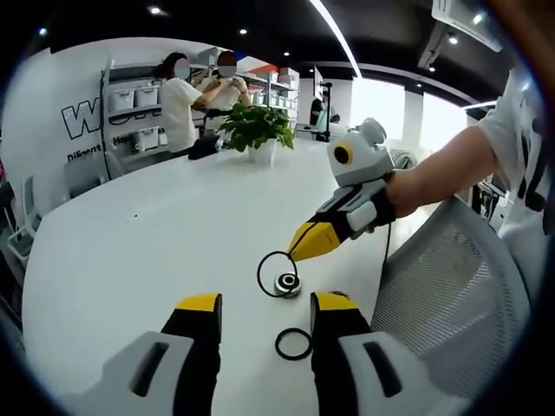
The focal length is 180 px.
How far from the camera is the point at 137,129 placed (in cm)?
182.1

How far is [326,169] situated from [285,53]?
420.9 cm

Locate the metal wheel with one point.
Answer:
(288, 284)

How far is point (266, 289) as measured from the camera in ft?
0.855

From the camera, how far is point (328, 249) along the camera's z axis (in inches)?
6.70

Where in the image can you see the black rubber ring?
[258, 276]

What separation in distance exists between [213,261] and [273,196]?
11.90 inches

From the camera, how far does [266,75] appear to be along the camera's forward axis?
2.951 metres

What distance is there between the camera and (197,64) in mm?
1702

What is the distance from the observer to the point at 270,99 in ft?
10.593

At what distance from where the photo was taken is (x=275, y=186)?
2.047 feet

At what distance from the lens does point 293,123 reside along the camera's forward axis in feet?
13.865

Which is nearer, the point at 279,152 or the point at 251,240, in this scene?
the point at 251,240

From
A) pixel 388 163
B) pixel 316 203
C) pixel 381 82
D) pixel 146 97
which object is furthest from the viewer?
pixel 381 82

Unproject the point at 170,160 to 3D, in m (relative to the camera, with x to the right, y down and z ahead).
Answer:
(-0.673, -0.325, 1.012)

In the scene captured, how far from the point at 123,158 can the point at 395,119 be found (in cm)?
565.4

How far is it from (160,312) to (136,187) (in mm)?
645

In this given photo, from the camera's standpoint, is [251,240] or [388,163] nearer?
[388,163]

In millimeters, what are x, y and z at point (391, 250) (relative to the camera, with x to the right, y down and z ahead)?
(255, 87, 338)
